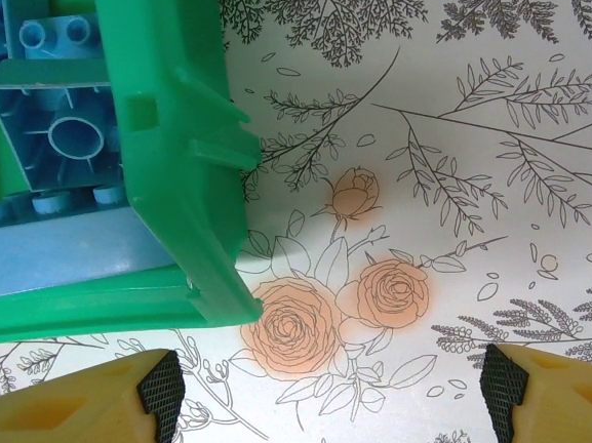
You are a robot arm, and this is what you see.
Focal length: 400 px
### To push the teal-green container seen at column 186, row 147 off the farther of the photo's left and right edges, which side of it do I poke, left or right?
left

### Is there more horizontal room between the teal-green container seen at column 186, row 147 and the left edge of the photo than between it and the right edge?
no

